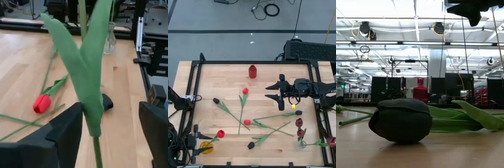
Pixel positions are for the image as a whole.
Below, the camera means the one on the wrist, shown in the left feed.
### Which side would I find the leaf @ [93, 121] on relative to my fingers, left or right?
Left.

